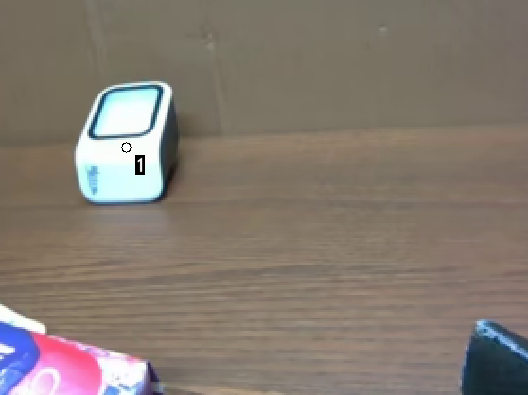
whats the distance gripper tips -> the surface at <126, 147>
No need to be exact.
431 mm
